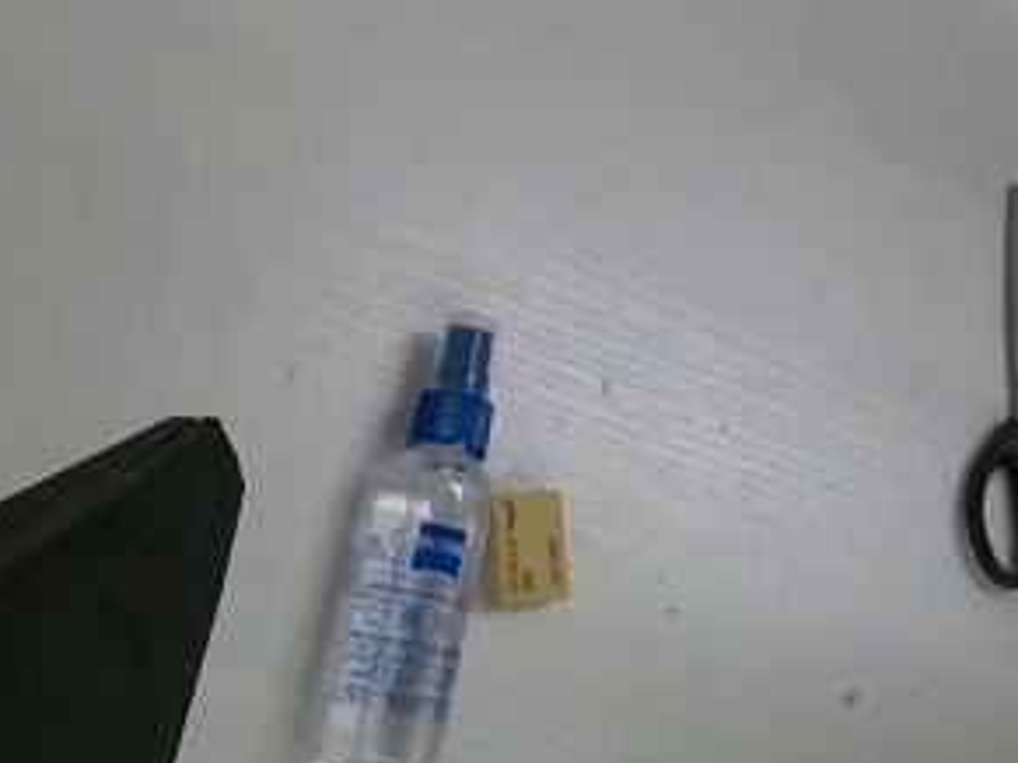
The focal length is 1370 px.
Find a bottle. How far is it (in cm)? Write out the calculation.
Pixel: (379, 712)
Edges: (355, 537), (478, 565)
Size in the image = sqrt((478 - 355)^2 + (565 - 537)^2) = 126 px
True size ≈ 3.5 cm
Distance from the camera = focal length * true size / size in the image = 1370 * 3.5 / 126 = 38.1 cm
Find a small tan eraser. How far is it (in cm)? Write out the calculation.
Pixel: (526, 547)
Edges: (520, 491), (528, 603)
Size in the image = sqrt((528 - 520)^2 + (603 - 491)^2) = 112 px
True size ≈ 3.2 cm
Distance from the camera = focal length * true size / size in the image = 1370 * 3.2 / 112 = 39.1 cm
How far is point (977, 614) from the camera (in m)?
0.480
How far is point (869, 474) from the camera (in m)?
0.473
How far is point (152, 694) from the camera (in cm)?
12.7
